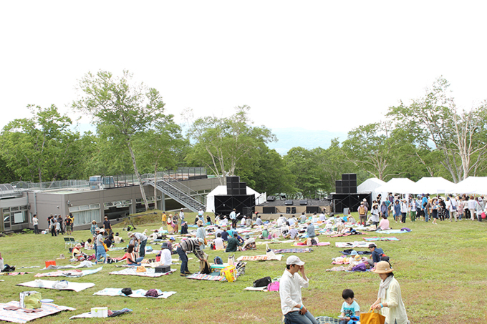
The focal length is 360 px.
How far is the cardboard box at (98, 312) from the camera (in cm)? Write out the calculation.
Endpoints: (90, 312), (107, 312)
True size ≈ 34.2 cm
Size in the image = 107 - 90 = 17 px
Distance = focal length * true size / size in the image = 360 * 34.2 / 17 = 724.2 cm
